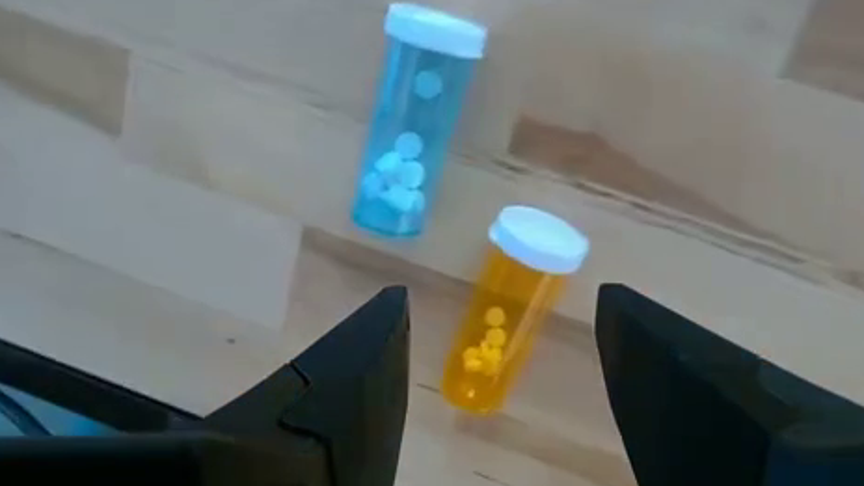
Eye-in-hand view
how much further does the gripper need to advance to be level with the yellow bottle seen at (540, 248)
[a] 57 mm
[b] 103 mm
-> [a]
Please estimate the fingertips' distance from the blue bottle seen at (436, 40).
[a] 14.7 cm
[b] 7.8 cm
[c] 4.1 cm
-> [b]
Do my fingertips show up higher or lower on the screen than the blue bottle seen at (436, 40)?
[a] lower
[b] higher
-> [a]
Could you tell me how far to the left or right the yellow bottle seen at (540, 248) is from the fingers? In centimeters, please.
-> Right by 1.3 cm.
